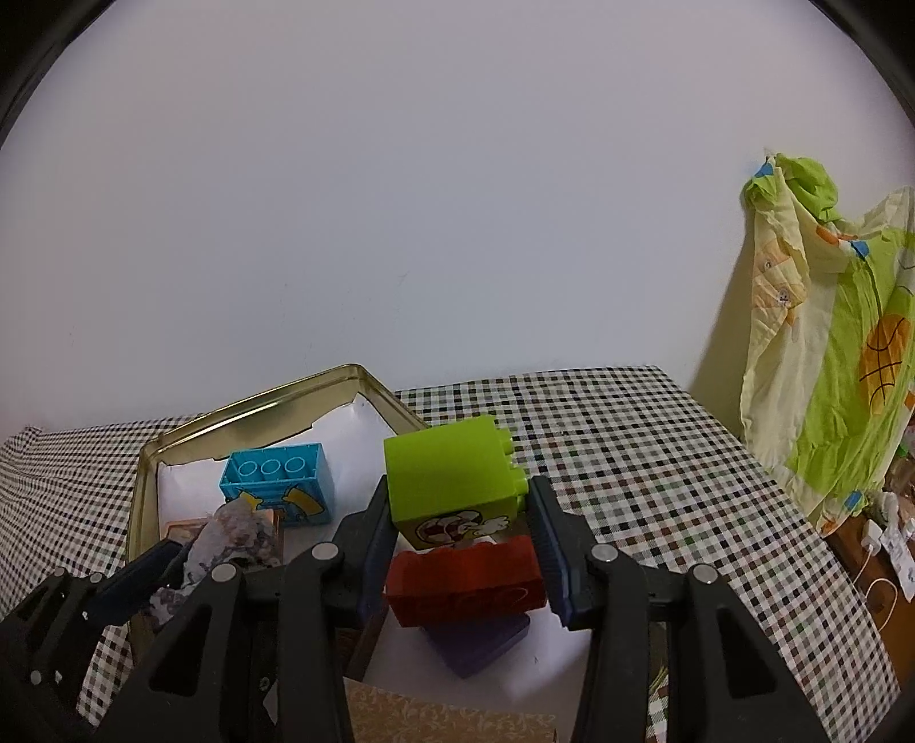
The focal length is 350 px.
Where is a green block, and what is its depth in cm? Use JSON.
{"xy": [456, 486], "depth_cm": 10.3}
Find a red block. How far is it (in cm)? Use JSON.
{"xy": [446, 584], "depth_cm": 11.3}
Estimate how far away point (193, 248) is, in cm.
22.9
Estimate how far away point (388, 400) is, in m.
0.241
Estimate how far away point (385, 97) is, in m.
0.198
